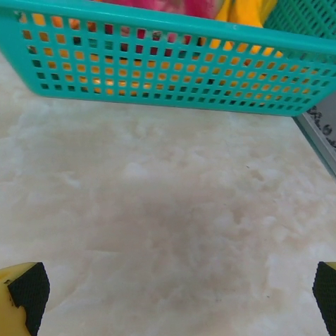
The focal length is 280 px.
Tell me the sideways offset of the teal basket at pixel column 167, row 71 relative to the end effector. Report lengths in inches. 0.4 inches to the left
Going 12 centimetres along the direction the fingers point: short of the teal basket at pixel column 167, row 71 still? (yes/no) yes
